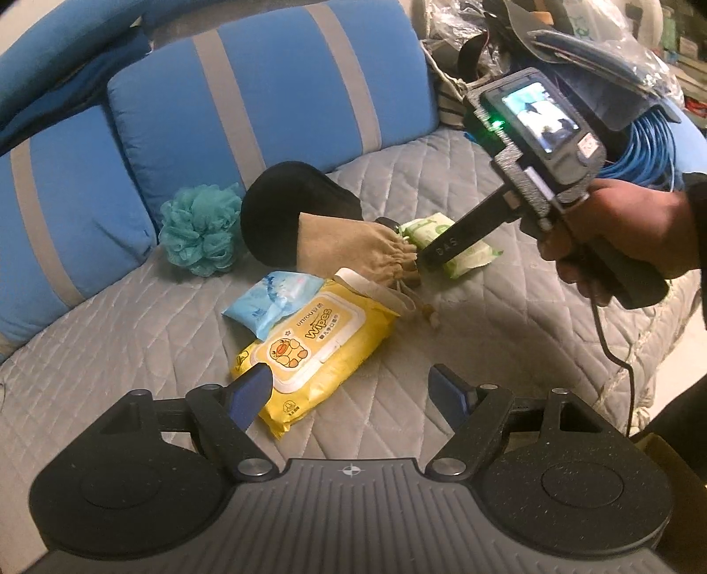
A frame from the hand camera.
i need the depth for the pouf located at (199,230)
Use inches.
Around 15.0 inches
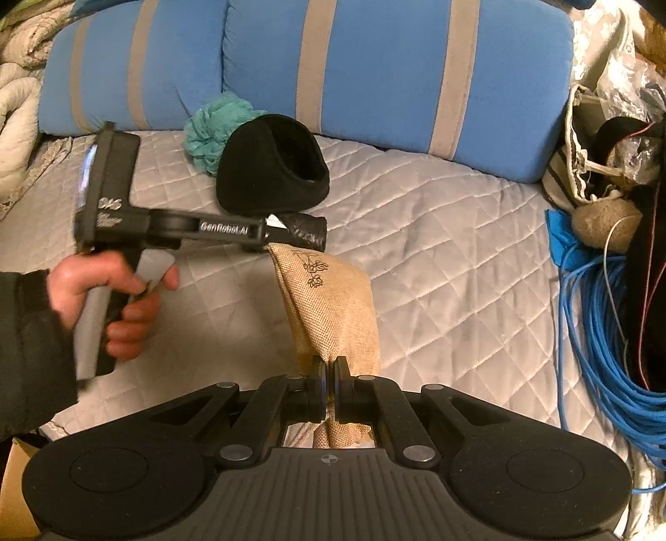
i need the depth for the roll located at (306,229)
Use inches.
Around 12.1 inches
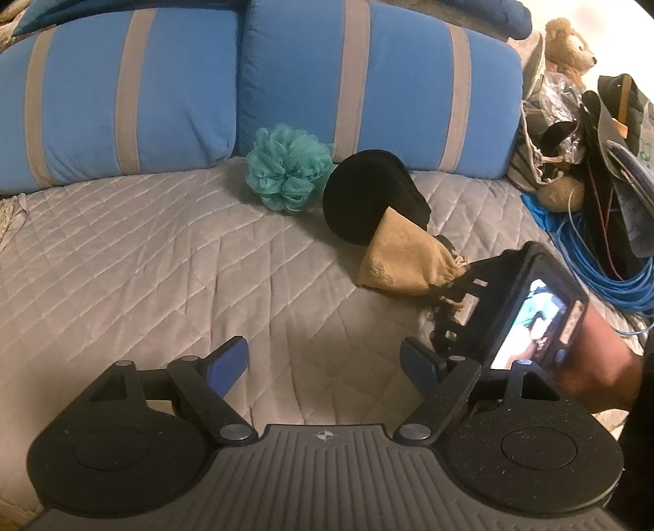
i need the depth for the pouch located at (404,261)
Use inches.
Around 13.5 inches
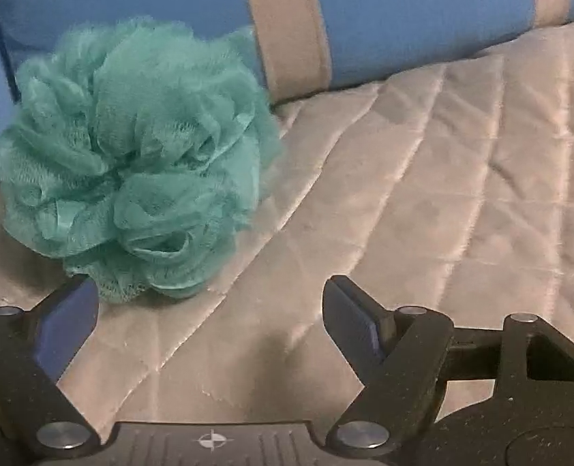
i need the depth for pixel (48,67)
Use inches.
Around 7.5 inches
